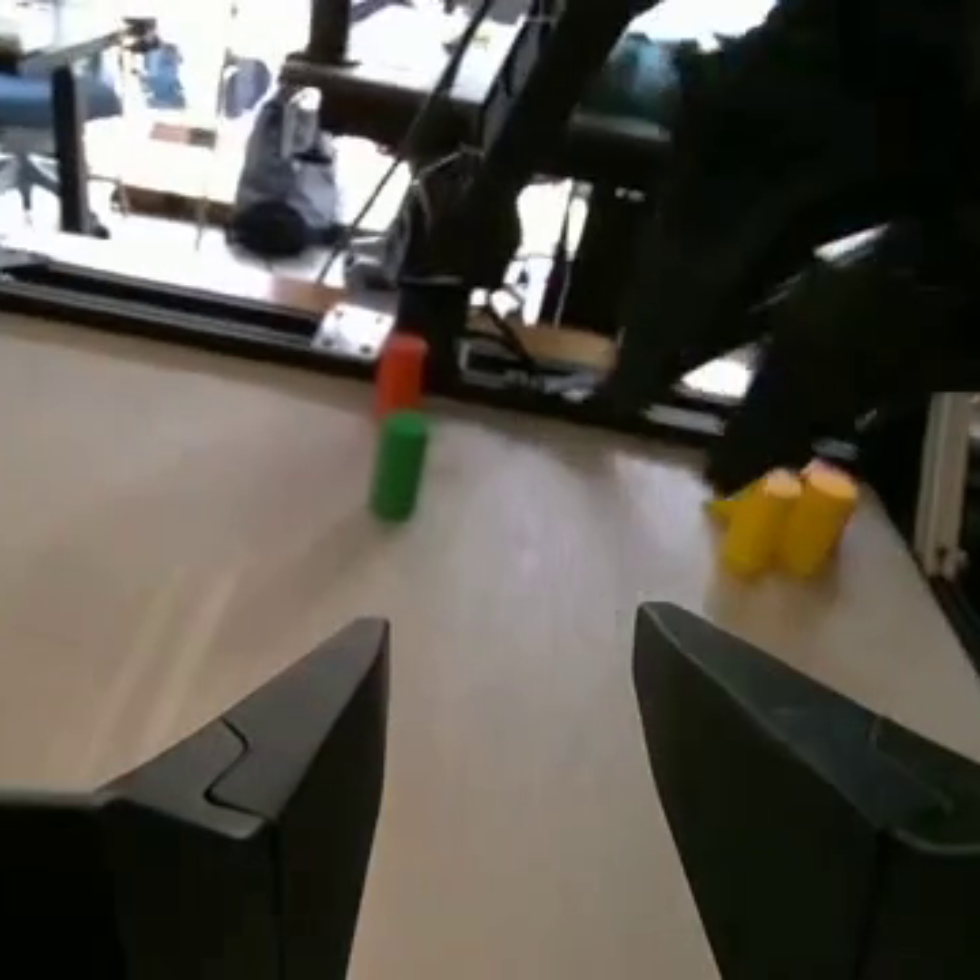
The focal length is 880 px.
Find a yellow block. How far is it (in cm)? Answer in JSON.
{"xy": [823, 507], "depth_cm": 53.3}
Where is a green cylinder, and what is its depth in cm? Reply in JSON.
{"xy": [401, 461], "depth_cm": 51.9}
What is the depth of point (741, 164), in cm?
18.2
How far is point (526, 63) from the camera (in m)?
0.475
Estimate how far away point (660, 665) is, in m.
0.097
